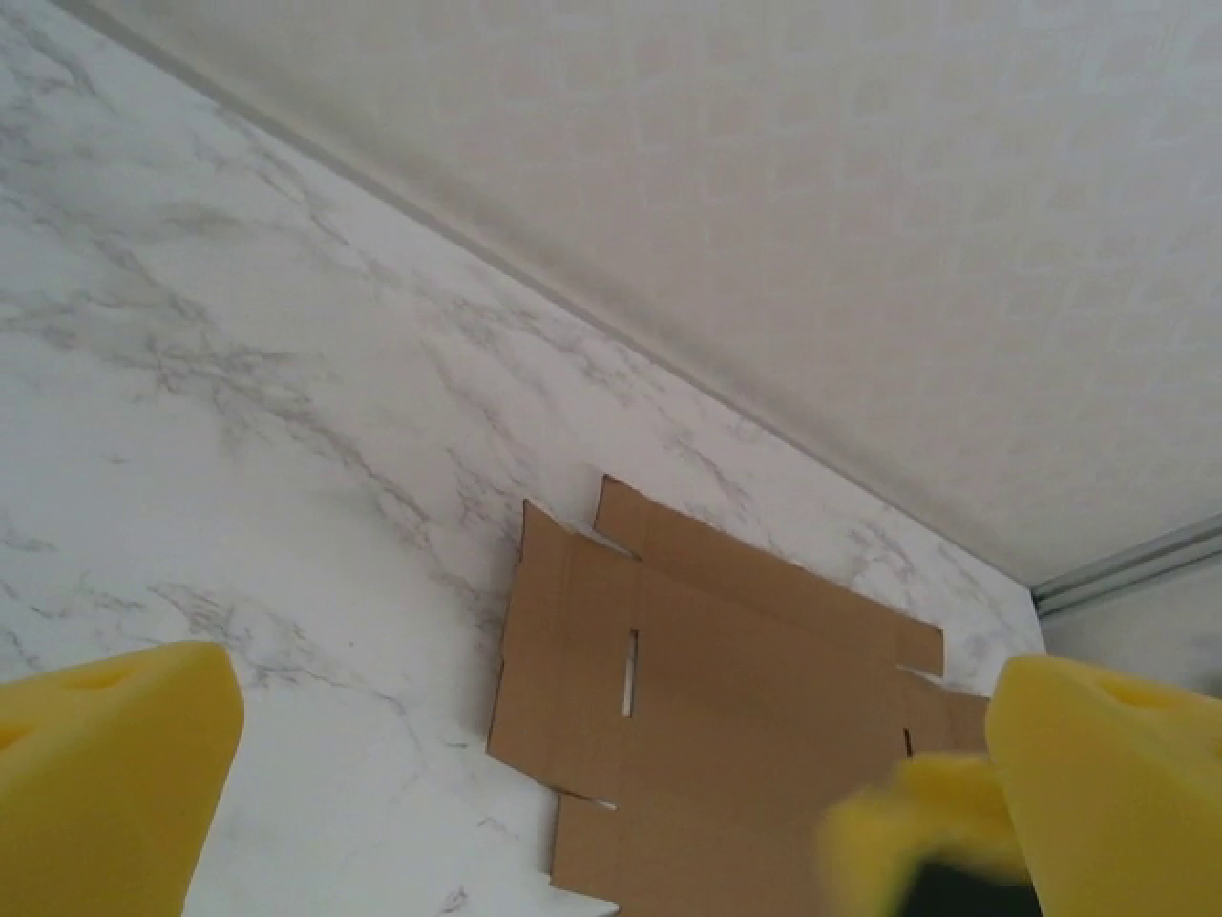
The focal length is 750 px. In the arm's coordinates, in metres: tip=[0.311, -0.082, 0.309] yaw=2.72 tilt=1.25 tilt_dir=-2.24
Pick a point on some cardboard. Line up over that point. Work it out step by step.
Cardboard: at (697, 759)
Going straight down, the gripper lands at: (169, 903)
Offset right in the picture ≈ 0.277 m
Offset up in the picture ≈ 0.100 m
Picture right, in the arm's axes = (cos(yaw), sin(yaw)) = (cos(2.72), sin(2.72)) = (-0.912, 0.409)
Picture up, in the arm's axes = (-sin(yaw), cos(yaw)) = (-0.409, -0.912)
Move = offset right · picture right + offset up · picture up = 0.277 · (-0.912, 0.409) + 0.100 · (-0.409, -0.912) = (-0.294, 0.022) m
New position = tip + move = (0.311, -0.082) + (-0.294, 0.022) = (0.017, -0.060) m
Length of the move = √((-0.294)² + 0.022²) = 0.295 m
Already lined up (within 0.02 m)? 0.295 ≥ 0.02, so no
